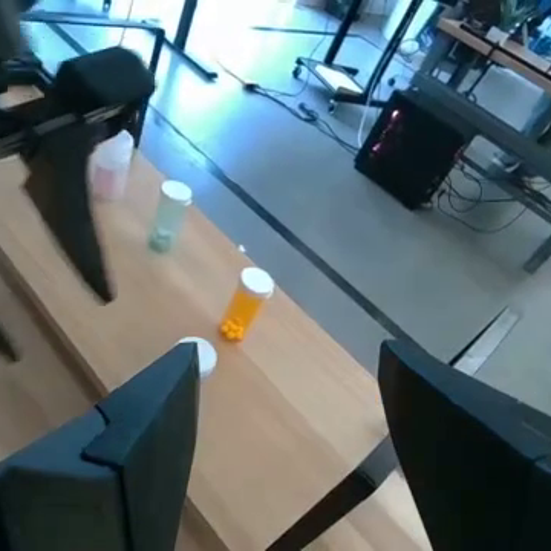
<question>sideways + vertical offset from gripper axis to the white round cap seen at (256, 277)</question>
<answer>In gripper coordinates, pointing the fingers straight at the white round cap seen at (256, 277) calls for a shift of 0.6 cm to the left and 7.6 cm down.</answer>
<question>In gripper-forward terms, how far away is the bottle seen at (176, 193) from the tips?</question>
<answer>Depth-wise, along the approach, the bottle seen at (176, 193) lies in front of the fingers by 31.8 cm.</answer>
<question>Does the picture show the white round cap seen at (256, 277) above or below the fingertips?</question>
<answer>In the picture, the white round cap seen at (256, 277) is above the fingertips.</answer>
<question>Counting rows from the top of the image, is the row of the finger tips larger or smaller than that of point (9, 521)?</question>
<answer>The row number is smaller for the finger tips.</answer>
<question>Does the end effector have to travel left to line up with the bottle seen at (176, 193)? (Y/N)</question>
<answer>Y</answer>
